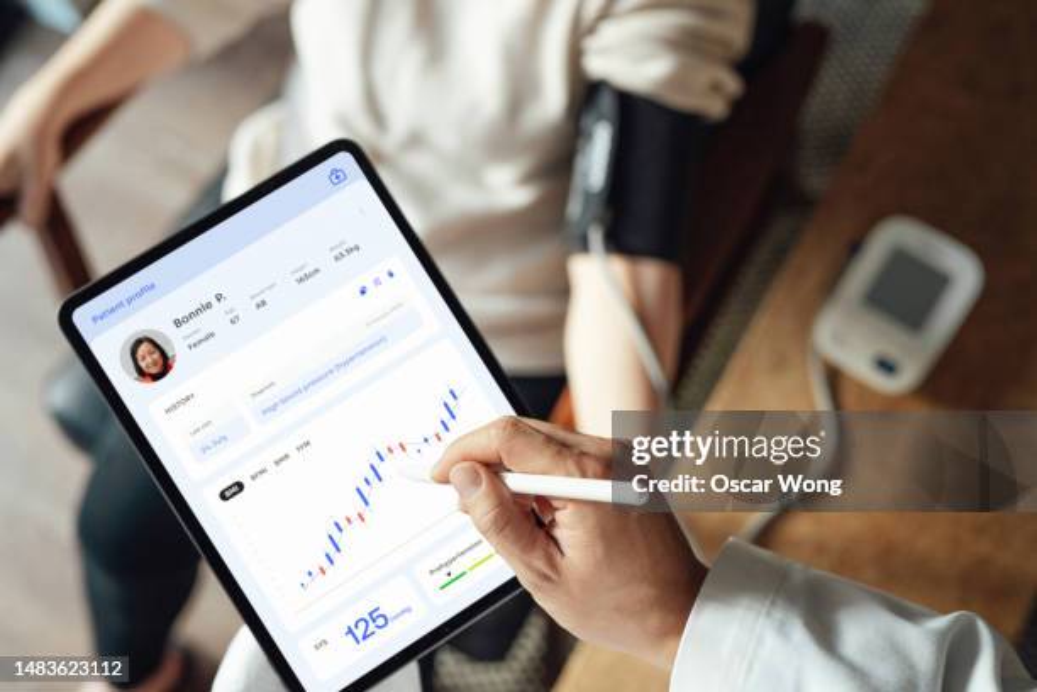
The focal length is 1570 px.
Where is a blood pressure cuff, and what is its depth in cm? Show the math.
Pixel: (651, 178)
Edge pixels: (641, 255), (659, 104)
Size in the image = √((659 - 641)² + (255 - 104)²) = 152 px
Actual size ≈ 11.3 cm
Distance = focal length · actual size / size in the image = 1570 · 11.3 / 152 = 116.7 cm
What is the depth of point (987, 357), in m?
1.216
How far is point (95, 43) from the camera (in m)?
1.301
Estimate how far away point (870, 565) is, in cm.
114.4
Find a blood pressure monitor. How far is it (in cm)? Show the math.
Pixel: (898, 304)
Edge pixels: (848, 373), (948, 236)
Size in the image = √((948 - 848)² + (373 - 236)²) = 170 px
Actual size ≈ 13.2 cm
Distance = focal length · actual size / size in the image = 1570 · 13.2 / 170 = 121.9 cm
